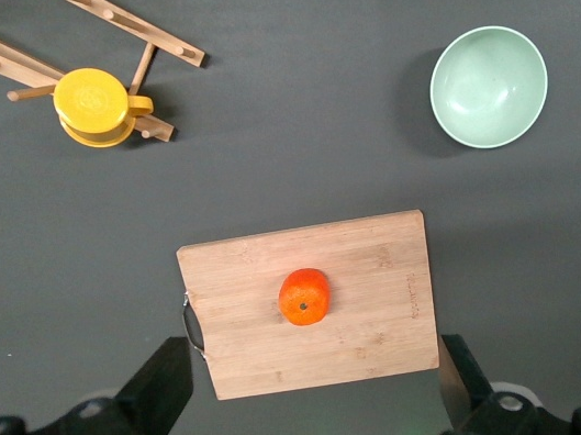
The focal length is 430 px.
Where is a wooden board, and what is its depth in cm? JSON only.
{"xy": [376, 332], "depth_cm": 60.2}
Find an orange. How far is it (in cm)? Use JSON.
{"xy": [304, 291], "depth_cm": 52.6}
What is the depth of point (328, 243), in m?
0.567
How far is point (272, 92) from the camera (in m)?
0.531
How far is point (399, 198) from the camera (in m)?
0.568
